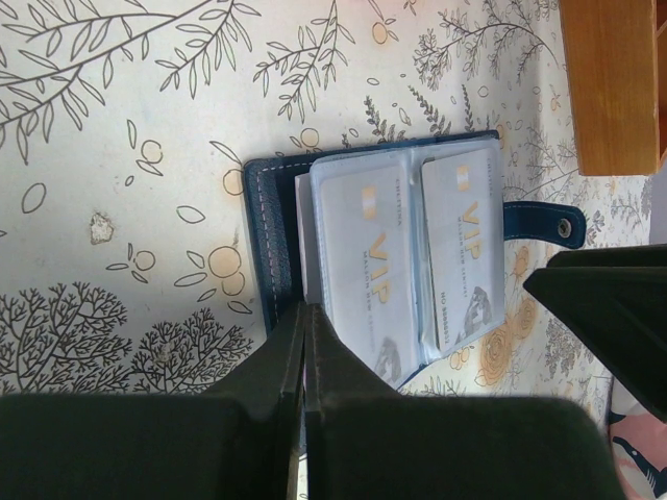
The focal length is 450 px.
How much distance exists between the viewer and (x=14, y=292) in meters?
0.096

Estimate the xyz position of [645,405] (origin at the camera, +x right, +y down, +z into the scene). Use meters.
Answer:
(0.133, 0.066, 0.195)

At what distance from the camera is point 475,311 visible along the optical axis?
0.722 feet

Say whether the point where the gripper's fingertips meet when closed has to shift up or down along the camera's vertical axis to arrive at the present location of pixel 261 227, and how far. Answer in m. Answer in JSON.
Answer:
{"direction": "up", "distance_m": 0.027}

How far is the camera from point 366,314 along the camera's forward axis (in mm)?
164

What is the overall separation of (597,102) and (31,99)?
0.331 metres

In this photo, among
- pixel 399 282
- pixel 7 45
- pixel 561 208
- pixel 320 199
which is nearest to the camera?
pixel 7 45

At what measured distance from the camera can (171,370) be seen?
124mm

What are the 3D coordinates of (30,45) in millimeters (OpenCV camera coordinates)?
(-66, -45, 94)

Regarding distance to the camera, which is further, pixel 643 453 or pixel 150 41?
pixel 643 453

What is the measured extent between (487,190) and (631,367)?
10.1 centimetres

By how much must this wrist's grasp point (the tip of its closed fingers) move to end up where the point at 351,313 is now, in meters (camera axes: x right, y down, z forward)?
(0.015, 0.002, 0.009)

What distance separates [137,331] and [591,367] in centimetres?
41.6

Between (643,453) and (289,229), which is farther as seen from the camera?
(643,453)

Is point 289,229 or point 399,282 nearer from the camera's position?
point 289,229

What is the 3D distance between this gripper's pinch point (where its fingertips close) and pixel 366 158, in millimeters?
57

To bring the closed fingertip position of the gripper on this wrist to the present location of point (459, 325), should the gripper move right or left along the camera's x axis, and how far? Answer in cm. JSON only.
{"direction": "right", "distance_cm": 6.8}

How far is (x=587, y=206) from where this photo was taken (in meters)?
0.362

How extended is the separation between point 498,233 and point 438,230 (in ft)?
0.177

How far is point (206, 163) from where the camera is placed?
0.416 ft

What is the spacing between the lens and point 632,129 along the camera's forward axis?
30.5 centimetres

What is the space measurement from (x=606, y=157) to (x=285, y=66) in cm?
27.7

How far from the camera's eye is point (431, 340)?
19.9cm

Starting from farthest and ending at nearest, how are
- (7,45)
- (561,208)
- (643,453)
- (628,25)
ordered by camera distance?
(643,453) > (628,25) > (561,208) > (7,45)

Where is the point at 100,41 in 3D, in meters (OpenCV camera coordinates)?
(-0.056, -0.050, 0.104)

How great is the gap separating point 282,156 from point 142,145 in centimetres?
4.6

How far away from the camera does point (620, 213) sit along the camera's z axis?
43.3 centimetres
